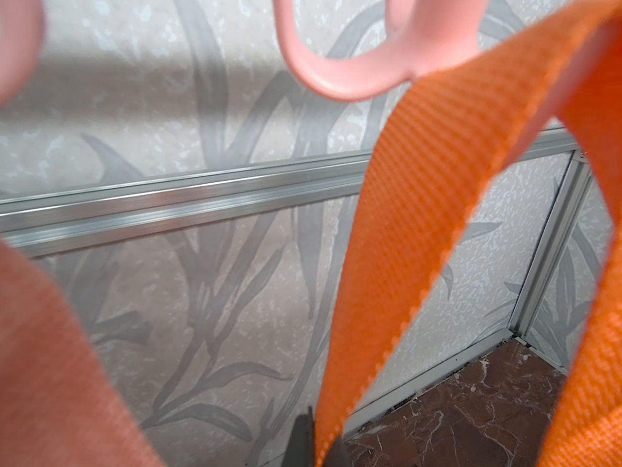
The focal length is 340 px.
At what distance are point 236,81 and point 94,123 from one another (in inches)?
4.10

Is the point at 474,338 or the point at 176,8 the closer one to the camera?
the point at 176,8

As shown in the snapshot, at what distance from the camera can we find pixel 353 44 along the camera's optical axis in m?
0.304

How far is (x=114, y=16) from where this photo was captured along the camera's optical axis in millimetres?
217

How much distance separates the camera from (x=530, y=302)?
2.256 feet

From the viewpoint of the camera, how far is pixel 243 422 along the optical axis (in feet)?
1.398

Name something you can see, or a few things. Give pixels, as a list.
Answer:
- pink plastic hook (358, 72)
- orange woven strap (409, 202)

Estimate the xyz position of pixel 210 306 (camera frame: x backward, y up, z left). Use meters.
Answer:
(-0.337, -0.069, 0.100)

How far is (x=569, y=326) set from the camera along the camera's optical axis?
0.653 meters

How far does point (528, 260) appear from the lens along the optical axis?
2.165ft

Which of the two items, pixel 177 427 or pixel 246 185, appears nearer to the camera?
pixel 246 185

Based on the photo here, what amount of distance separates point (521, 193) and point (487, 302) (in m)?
0.210

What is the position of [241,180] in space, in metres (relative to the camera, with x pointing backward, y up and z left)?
(-0.266, 0.038, 0.054)

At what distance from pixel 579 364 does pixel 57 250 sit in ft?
0.923

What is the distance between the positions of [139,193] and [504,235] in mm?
572

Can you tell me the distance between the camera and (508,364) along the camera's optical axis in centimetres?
61.8

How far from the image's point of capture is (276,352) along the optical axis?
41.0 centimetres

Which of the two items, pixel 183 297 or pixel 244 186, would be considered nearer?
pixel 244 186
